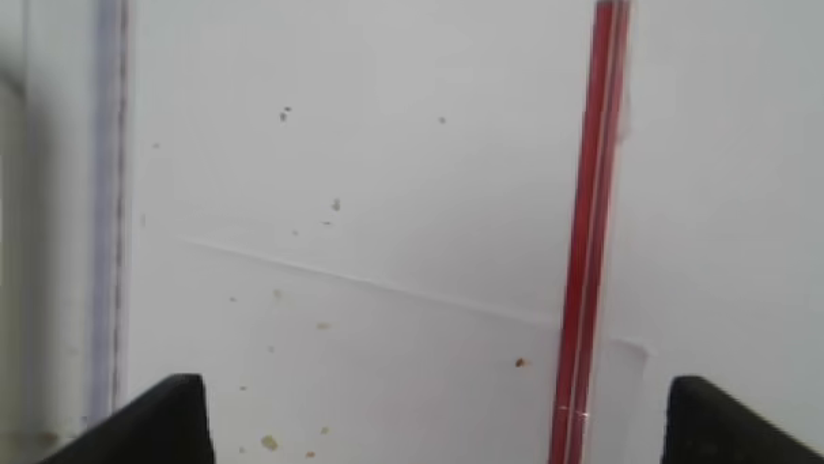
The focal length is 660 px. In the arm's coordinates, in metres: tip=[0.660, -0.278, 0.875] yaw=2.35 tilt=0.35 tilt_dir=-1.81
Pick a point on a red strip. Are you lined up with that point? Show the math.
Red strip: at (612, 8)
Where the gripper would land: (493, 318)
Offset right in the picture ~ 0.035 m
Offset up in the picture ~ 0.098 m
Picture right, in the arm's axes = (cos(yaw), sin(yaw)) = (cos(2.35), sin(2.35)) = (-0.703, 0.711)
Picture up, in the arm's axes = (-sin(yaw), cos(yaw)) = (-0.711, -0.703)
Move = offset right * picture right + offset up * picture up = 0.035 * (-0.703, 0.711) + 0.098 * (-0.711, -0.703) = (-0.094, -0.044) m
New position = tip + move = (0.660, -0.278) + (-0.094, -0.044) = (0.566, -0.322) m
Distance to move = sqrt((-0.094)**2 + (-0.044)**2) = 0.104 m
Lined up (within 0.02 m)? 0.104 >= 0.02, so no
